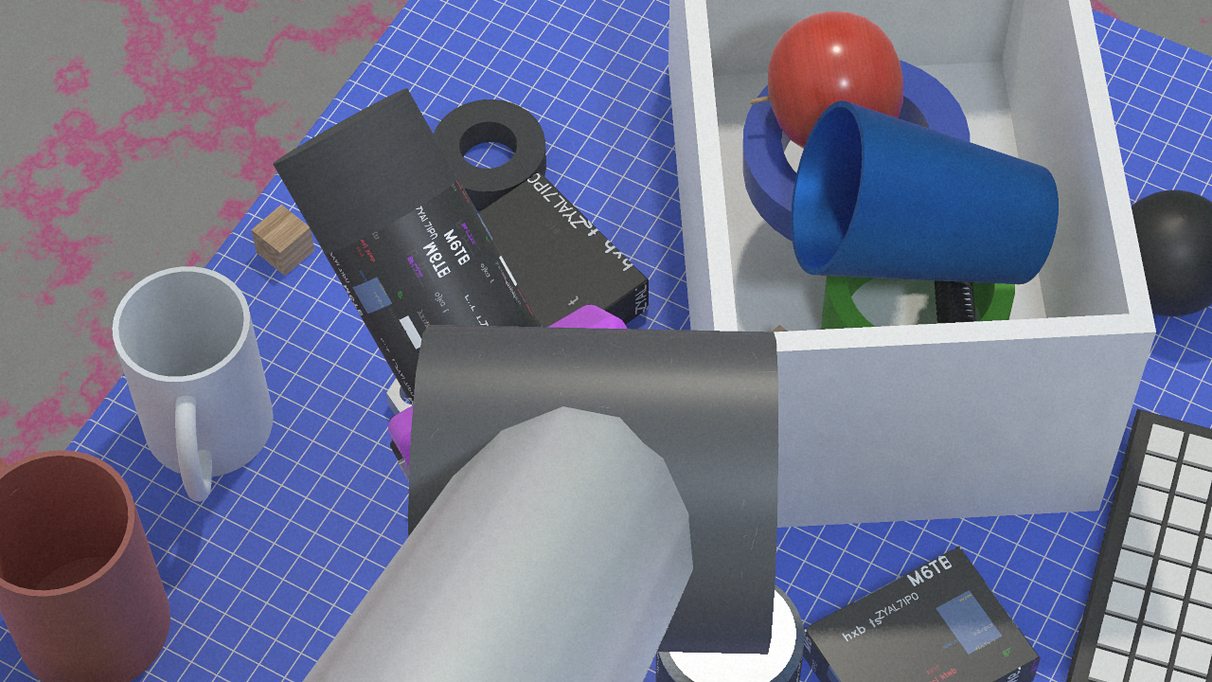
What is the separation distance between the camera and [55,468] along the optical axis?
1.212m

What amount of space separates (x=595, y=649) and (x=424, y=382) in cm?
13.3

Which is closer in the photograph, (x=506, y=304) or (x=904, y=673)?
(x=506, y=304)

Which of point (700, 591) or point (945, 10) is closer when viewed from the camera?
point (700, 591)

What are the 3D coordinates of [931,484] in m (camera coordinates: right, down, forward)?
(0.162, 0.071, 1.270)

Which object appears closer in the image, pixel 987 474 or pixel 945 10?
pixel 987 474

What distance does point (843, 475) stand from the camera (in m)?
1.258

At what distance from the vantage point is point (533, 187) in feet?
4.524

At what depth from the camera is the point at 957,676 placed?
1225 millimetres

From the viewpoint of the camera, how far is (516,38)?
57.91 inches

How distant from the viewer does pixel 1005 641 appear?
1.234 m

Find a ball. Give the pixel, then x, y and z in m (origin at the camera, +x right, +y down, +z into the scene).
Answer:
[1175, 250], at (0.293, -0.047, 1.314)

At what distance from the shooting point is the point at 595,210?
1406 mm

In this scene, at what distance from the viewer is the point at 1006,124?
1431mm

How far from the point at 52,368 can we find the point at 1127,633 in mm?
1127

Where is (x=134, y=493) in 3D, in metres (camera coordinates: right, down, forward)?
(-0.242, 0.079, 1.314)

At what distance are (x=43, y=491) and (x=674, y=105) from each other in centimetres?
41.3

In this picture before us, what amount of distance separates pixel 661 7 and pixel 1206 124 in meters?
0.317
